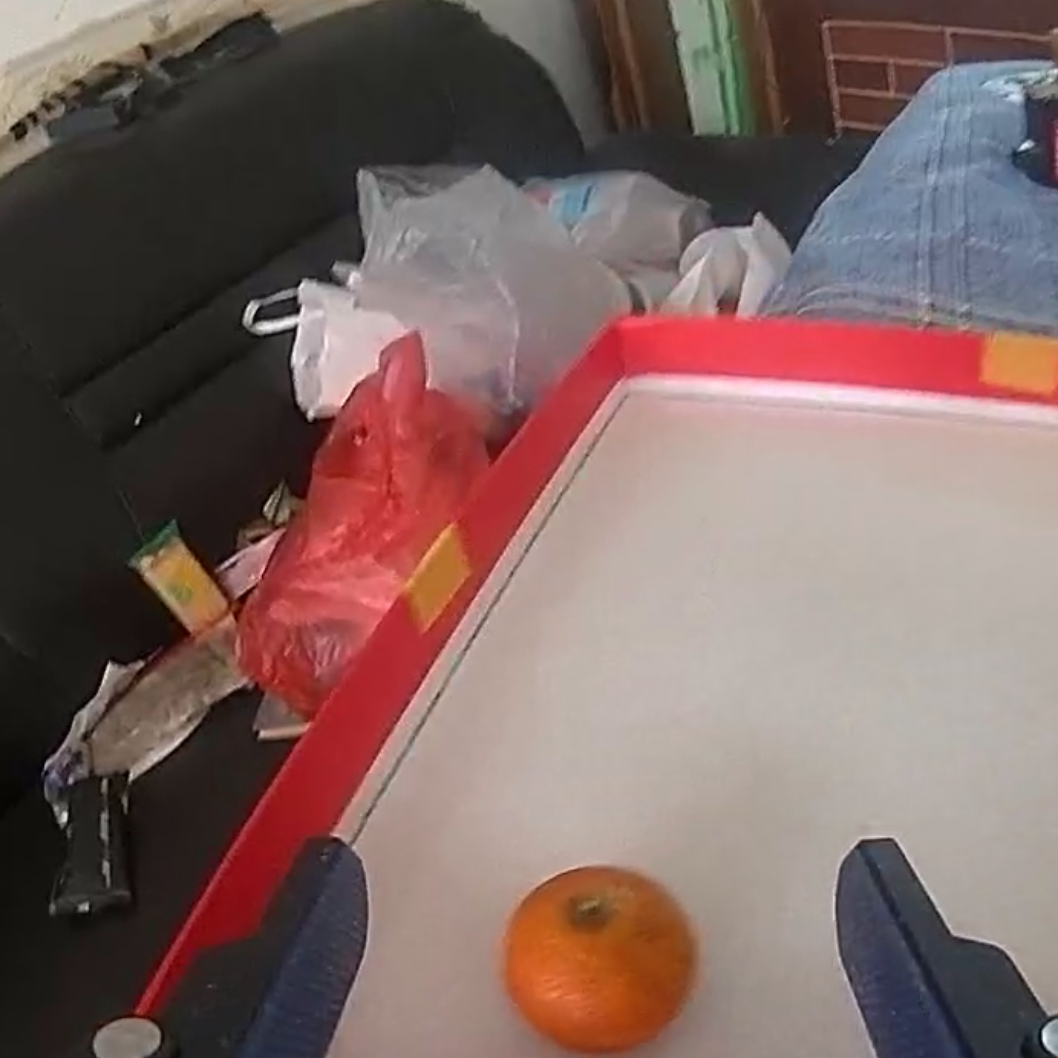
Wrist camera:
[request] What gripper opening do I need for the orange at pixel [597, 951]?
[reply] roughly 2.9 cm
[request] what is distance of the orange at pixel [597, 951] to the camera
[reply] roughly 13.2 cm
